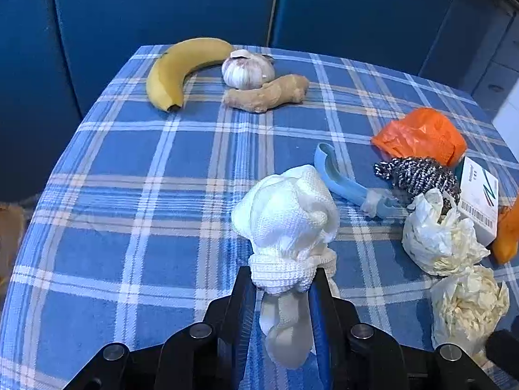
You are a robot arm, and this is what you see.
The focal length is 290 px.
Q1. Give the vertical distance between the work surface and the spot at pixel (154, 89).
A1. 0.9 inches

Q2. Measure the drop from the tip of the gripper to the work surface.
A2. 1.6 inches

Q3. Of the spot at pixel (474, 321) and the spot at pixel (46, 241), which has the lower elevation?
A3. the spot at pixel (46, 241)

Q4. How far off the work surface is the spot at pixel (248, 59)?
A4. 1.2 inches

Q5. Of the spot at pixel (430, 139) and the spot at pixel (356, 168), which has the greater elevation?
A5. the spot at pixel (430, 139)

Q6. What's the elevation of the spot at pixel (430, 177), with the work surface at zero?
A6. 1.4 inches

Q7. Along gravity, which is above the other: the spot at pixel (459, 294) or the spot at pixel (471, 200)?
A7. the spot at pixel (459, 294)

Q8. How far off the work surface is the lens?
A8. 6.5 inches

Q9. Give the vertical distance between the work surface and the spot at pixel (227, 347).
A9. 3.2 inches

